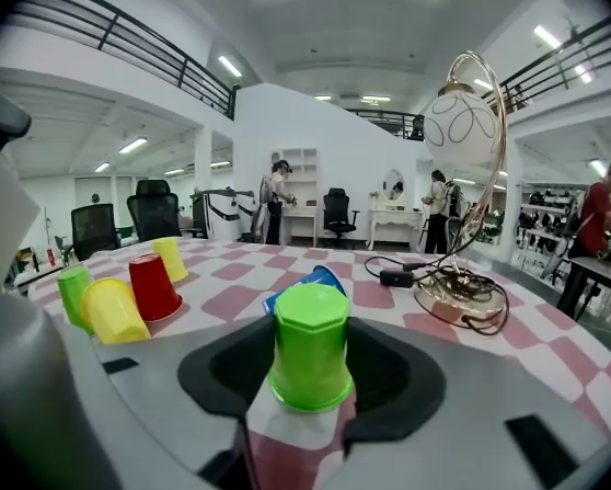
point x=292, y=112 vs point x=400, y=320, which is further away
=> point x=292, y=112
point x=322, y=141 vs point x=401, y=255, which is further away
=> point x=322, y=141
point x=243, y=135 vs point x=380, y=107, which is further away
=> point x=380, y=107
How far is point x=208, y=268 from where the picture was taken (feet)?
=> 1.1
